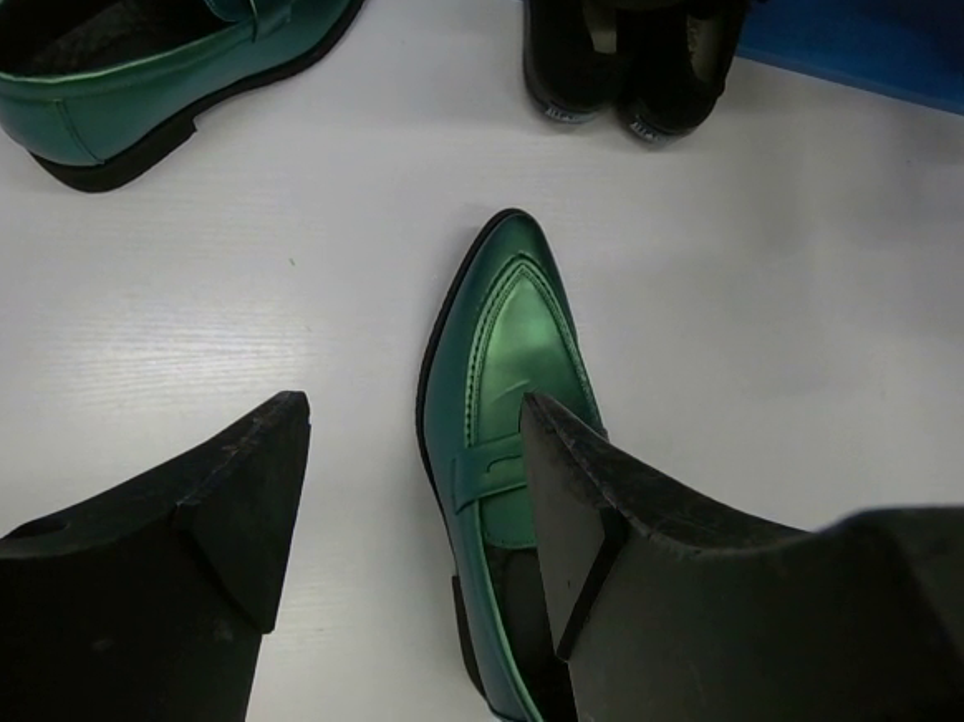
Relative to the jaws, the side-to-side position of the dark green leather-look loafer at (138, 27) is 165 mm to the left.
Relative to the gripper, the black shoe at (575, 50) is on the right.
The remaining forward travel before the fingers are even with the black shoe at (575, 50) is 292 mm.
